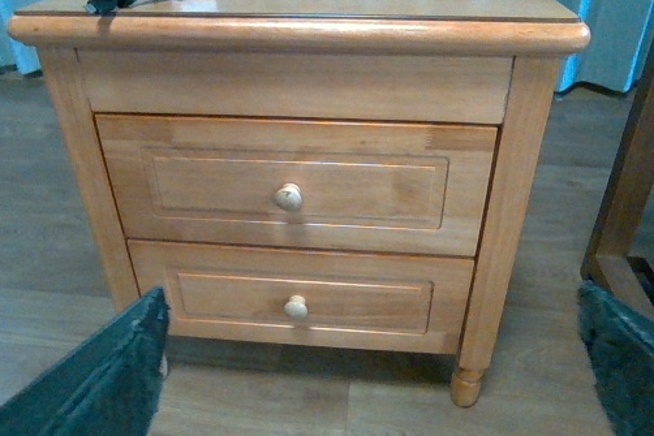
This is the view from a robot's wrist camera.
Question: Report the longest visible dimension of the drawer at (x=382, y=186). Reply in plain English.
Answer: Looks like 36.9 cm.

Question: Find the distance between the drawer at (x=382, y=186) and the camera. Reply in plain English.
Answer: I'd estimate 49.4 cm.

